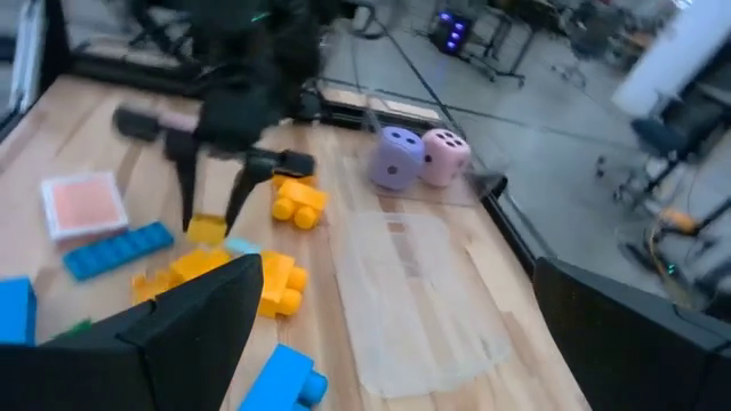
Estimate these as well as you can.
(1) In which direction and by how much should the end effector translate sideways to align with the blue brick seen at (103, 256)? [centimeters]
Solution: 27.6 cm to the left
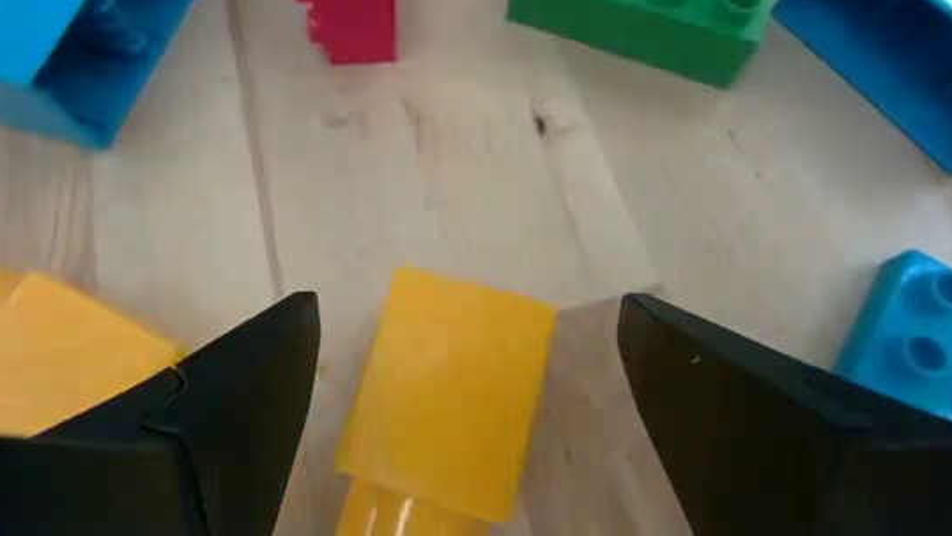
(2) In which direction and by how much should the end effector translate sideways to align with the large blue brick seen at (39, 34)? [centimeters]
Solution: 10.4 cm to the left
